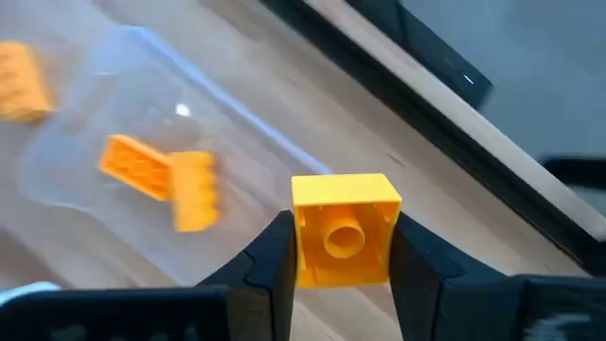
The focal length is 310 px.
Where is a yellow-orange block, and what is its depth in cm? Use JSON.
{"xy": [346, 205], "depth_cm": 8.9}
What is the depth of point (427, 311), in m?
0.07
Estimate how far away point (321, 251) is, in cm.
9.4
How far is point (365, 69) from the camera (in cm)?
26.2
